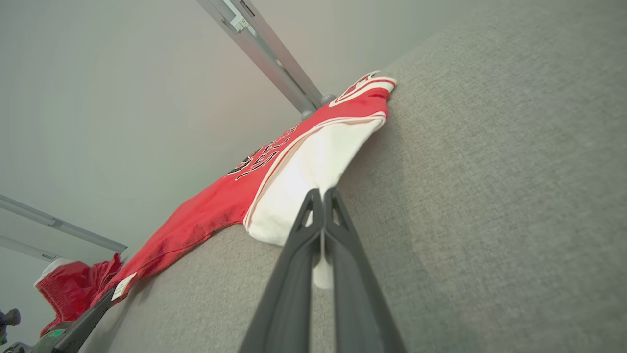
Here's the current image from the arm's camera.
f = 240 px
The point at (363,27) appears at a camera distance of 50.3 centimetres.
The point at (373,149) appears at a camera distance of 19.5 centimetres.
The point at (418,74) appears at a camera distance of 22.1 centimetres.
The point at (470,268) appears at a camera distance of 11.0 centimetres.
The point at (193,231) appears at a camera distance of 28.4 centimetres.
The point at (153,204) appears at a camera distance of 85.0 centimetres.
The z-distance from the camera to the point at (162,163) is 72.5 centimetres.
